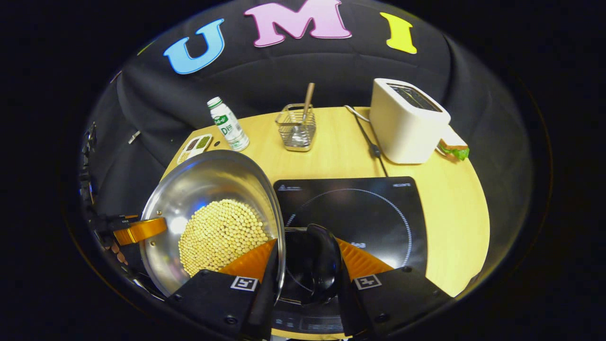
Input: What is the depth value of the surface at (416, 161)? [cm]
Output: 29.4 cm
Input: How far off is the surface at (275, 275) from whoever took this picture? [cm]
Output: 7.7 cm
Input: depth of the surface at (322, 220)
[cm]
Output: 23.0 cm
Input: How far is the surface at (195, 97) from where the picture was taken? [cm]
Output: 51.1 cm
Input: If you stretched a string from the surface at (322, 220) straight to the surface at (416, 161), how long would it be? [cm]
Output: 27.7 cm
